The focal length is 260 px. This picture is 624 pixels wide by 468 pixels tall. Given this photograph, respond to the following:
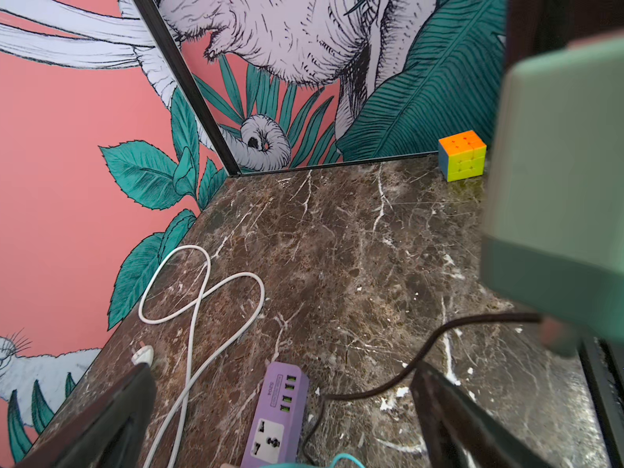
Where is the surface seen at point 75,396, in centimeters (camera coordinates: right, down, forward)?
(-43.1, 27.7, 43.5)

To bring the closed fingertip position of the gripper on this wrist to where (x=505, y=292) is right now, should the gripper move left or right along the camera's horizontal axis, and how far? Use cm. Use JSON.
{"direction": "right", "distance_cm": 5.1}

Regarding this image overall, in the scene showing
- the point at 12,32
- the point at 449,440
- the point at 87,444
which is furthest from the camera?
the point at 12,32

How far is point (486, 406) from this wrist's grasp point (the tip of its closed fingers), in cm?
29.6

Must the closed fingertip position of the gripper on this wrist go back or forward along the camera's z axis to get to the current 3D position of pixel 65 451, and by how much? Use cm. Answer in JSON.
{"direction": "back", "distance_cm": 4.2}

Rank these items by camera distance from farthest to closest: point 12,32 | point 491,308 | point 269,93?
point 269,93 → point 12,32 → point 491,308

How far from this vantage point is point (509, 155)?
2.02 inches

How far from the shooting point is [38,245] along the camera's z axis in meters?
0.423

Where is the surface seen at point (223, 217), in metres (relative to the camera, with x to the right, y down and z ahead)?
(-0.240, -0.043, 0.677)

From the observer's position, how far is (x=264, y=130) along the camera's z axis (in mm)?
752

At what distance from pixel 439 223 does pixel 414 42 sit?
0.328 m

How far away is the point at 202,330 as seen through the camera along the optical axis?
17.89 inches

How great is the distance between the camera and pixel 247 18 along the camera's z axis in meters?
0.553

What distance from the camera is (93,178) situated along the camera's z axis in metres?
0.504

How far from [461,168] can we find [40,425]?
874mm

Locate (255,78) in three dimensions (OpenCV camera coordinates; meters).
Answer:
(-0.146, -0.370, 0.645)

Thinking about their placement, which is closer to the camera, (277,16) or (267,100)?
(277,16)

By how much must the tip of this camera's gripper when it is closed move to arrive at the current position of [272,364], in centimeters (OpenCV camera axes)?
(-4.3, 11.4, 25.4)

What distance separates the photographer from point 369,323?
38.3 cm

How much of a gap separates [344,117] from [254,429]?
61.6 cm

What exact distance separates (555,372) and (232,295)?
0.440m

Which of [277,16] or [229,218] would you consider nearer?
[277,16]

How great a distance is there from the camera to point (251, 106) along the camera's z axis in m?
0.704

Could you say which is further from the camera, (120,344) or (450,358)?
(120,344)

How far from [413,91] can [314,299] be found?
45.7 centimetres

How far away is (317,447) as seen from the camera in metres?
0.305

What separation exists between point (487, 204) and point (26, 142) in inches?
26.09
